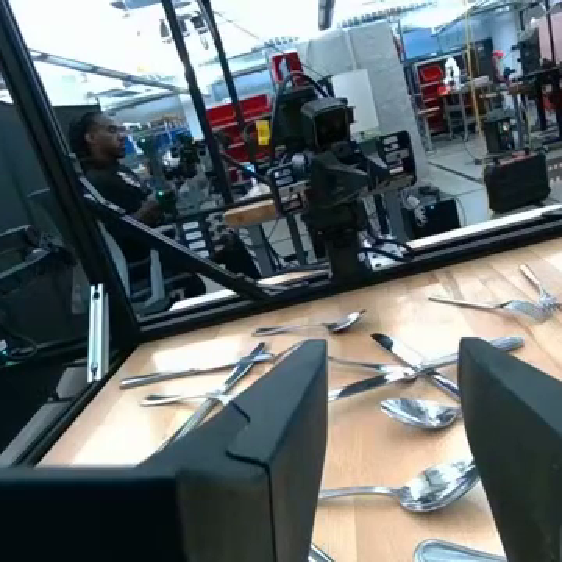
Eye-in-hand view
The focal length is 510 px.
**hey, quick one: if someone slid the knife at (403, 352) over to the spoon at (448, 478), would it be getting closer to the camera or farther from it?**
closer

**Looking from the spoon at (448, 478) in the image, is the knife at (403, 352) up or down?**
up

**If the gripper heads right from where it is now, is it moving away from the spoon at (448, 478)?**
no

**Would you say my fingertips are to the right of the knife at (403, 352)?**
no

